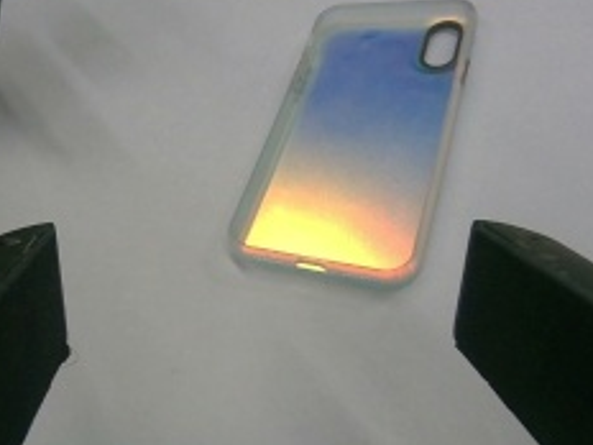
The phone — how wide is it in reality?
A) 14.6 cm
B) 7.8 cm
C) 27.4 cm
D) 51.4 cm
Answer: B
